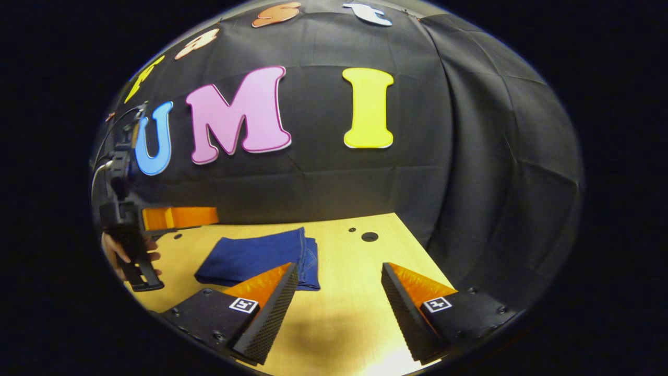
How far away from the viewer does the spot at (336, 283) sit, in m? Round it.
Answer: About 0.34 meters.
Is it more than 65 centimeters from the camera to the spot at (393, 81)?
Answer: No.
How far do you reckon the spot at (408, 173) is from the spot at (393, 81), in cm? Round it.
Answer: About 35 centimeters.
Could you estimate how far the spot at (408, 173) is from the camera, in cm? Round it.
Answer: About 53 centimeters.
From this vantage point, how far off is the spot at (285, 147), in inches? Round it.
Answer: About 18 inches.
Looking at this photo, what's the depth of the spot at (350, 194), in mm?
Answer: About 561 millimeters.
